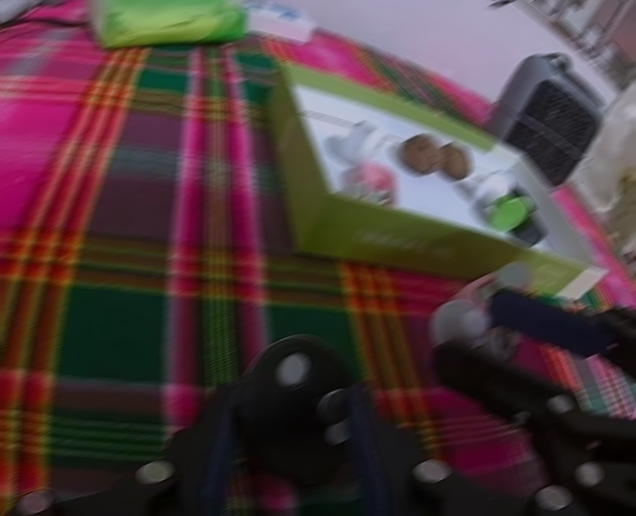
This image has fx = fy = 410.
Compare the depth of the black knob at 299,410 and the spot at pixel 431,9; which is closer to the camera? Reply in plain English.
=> The black knob at 299,410, I think.
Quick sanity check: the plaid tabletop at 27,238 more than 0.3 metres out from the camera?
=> Nope.
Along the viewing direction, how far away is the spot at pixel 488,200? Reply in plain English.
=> That's 0.285 metres.
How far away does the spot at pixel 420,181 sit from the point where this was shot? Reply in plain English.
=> It's about 0.281 metres away.
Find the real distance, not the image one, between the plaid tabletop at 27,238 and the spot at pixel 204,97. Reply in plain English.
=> I'd say 0.159 metres.
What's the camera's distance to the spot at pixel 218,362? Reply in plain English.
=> The depth is 0.132 metres.
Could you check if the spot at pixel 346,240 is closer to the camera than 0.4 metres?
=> Yep.
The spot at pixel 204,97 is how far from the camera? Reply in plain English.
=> Depth: 0.249 metres.
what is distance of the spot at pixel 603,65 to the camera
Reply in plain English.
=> The spot at pixel 603,65 sits about 0.617 metres away.
